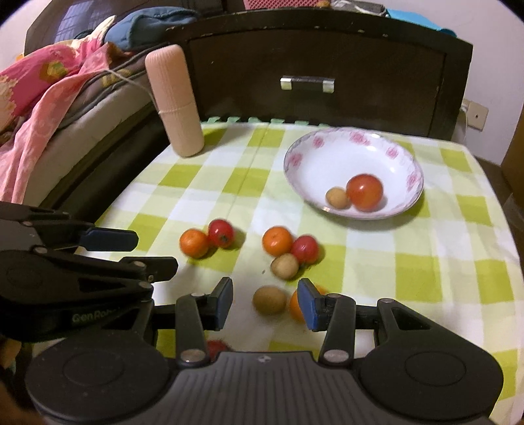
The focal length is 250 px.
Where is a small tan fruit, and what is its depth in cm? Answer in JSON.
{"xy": [337, 197], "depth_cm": 25.8}
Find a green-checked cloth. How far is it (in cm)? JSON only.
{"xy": [408, 274], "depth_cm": 21.6}
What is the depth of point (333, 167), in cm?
31.8
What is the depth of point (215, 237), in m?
0.247
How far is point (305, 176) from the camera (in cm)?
30.7
